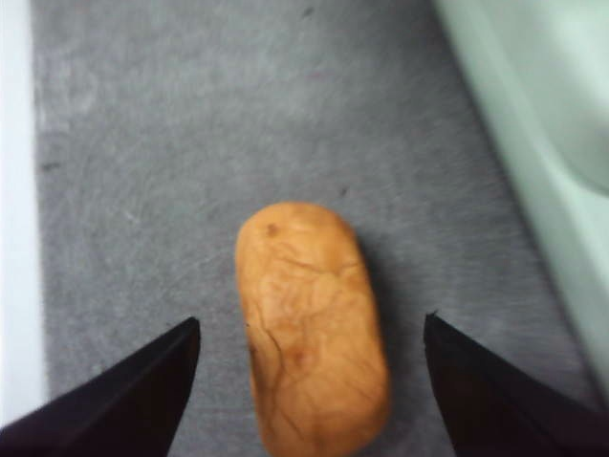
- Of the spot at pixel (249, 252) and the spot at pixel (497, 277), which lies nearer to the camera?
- The spot at pixel (249, 252).
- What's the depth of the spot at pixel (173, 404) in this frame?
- 10.4 cm.
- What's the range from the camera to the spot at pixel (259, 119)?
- 22.0 cm.
